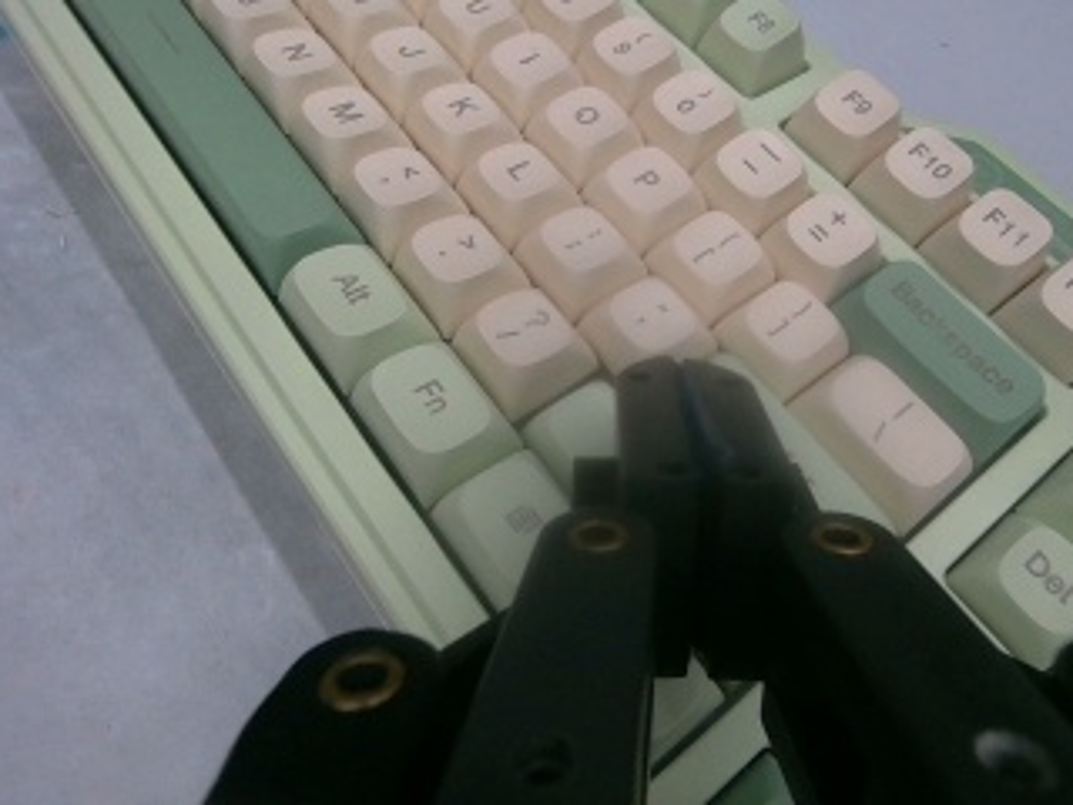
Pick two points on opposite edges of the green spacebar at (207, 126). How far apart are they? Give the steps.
Real span ≈ 1.8 cm
Endpoints: (173, 152), (251, 94)
Span in the image = √((251 − 173)² + (152 − 94)²) = 97 px
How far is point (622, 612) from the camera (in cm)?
6.2
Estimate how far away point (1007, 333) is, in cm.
13.3
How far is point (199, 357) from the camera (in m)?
0.136
